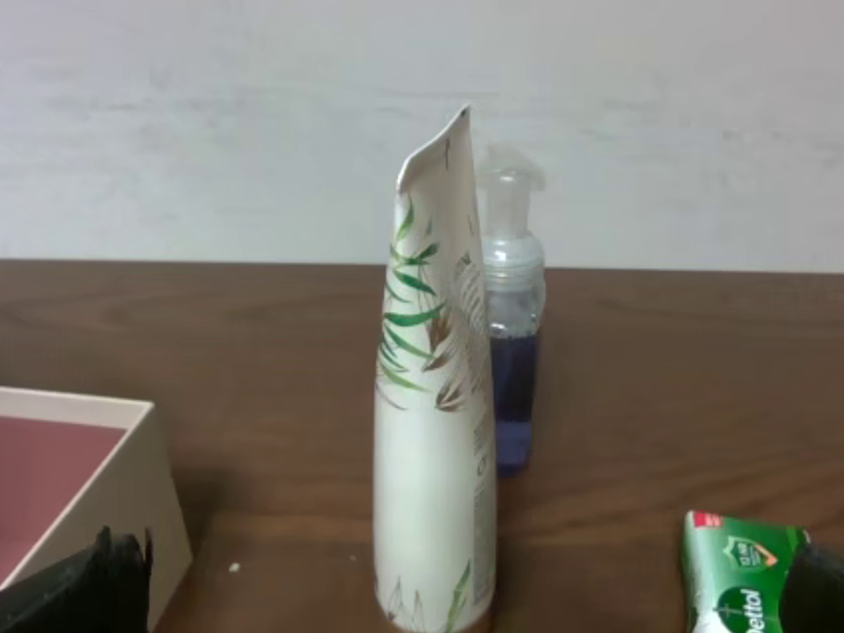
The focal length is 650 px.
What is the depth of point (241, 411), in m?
0.407
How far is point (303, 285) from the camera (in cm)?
56.6
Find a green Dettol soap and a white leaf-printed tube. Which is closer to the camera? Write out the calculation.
Green Dettol soap: pixel (739, 550), depth ≈ 29.0 cm
White leaf-printed tube: pixel (434, 409), depth ≈ 20.1 cm
Compare the depths: 20.1 < 29.0
Closer to the camera: white leaf-printed tube
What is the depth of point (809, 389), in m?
0.457
